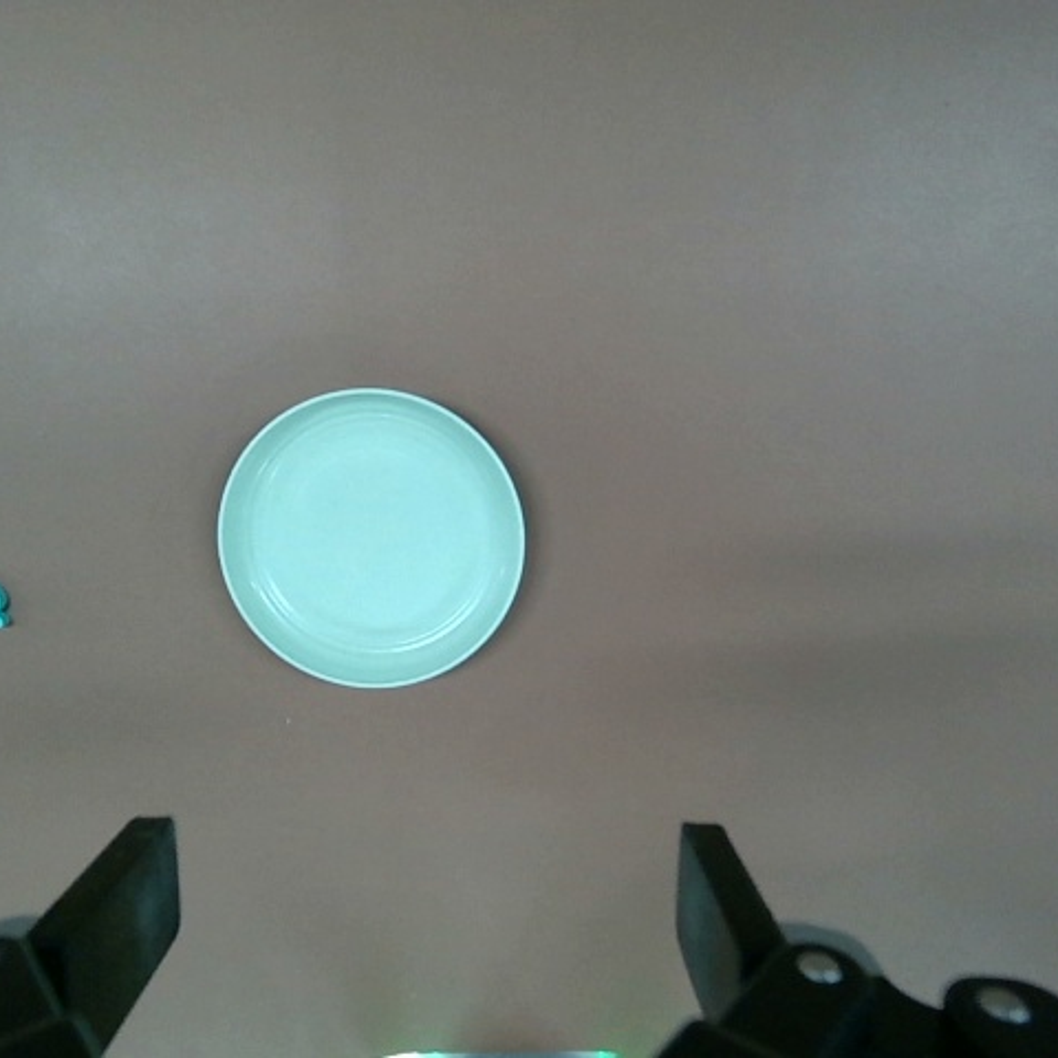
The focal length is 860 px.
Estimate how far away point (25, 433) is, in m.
0.57
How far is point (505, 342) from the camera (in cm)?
55.1
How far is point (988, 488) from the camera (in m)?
0.56
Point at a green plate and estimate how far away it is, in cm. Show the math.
Position in the image: (371, 536)
Endpoints: (217, 538), (525, 538)
Apparent size = 525 - 217 = 308 px
Actual size ~ 20.2 cm
Distance from the camera = focal length * actual size / apparent size = 860 * 20.2 / 308 = 56.4 cm
